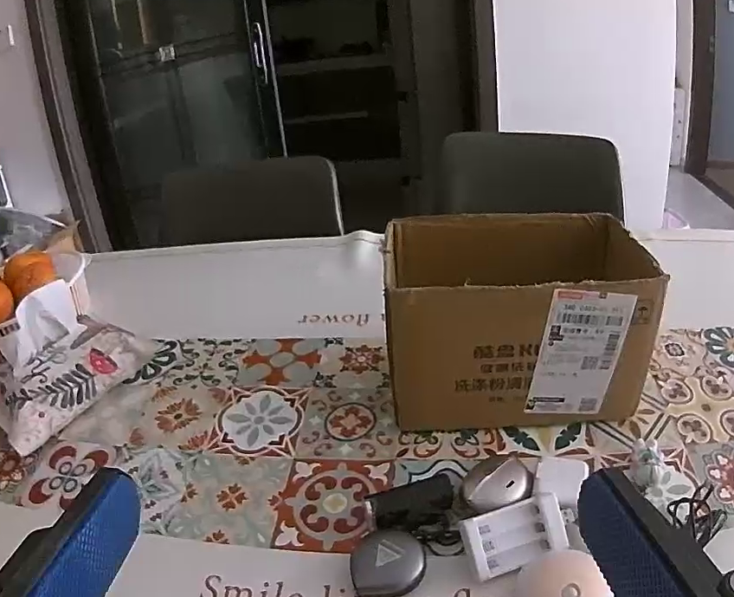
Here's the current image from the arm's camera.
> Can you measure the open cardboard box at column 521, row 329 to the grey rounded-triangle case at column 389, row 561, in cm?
Around 21 cm, point to point.
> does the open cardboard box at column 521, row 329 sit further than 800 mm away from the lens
No
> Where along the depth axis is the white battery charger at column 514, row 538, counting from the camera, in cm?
Estimated at 35 cm.
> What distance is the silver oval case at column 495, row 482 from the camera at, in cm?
Approximately 39 cm.
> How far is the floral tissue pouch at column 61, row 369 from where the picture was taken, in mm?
Somewhere near 528 mm.
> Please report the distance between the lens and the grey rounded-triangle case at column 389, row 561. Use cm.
It's 34 cm away.
